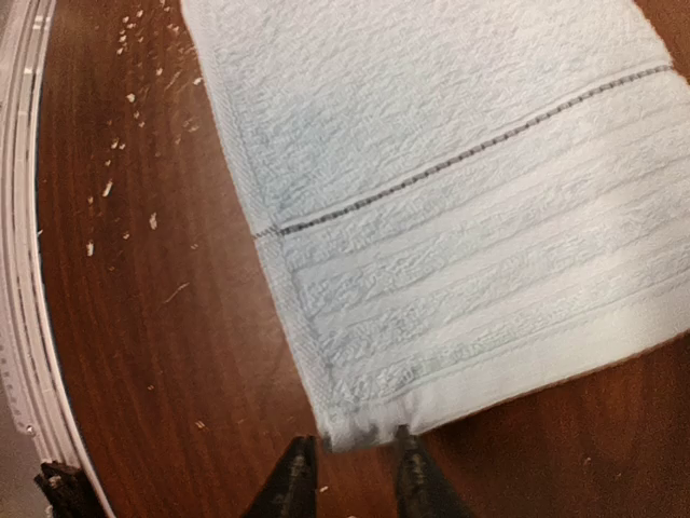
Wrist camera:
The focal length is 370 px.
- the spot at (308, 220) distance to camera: 11.8 cm
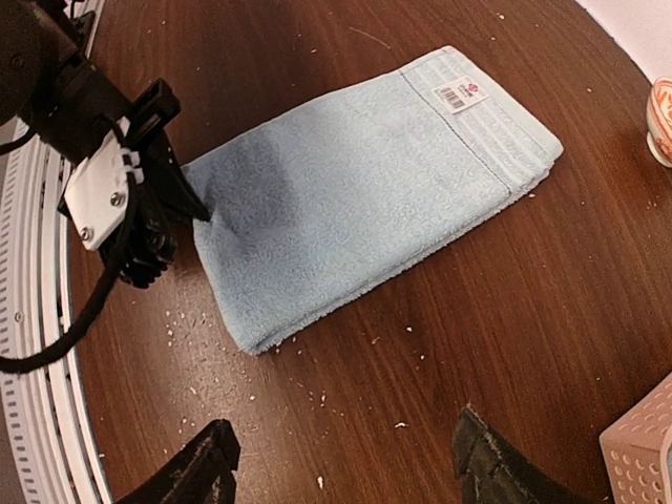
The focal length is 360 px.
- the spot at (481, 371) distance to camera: 22.7 cm
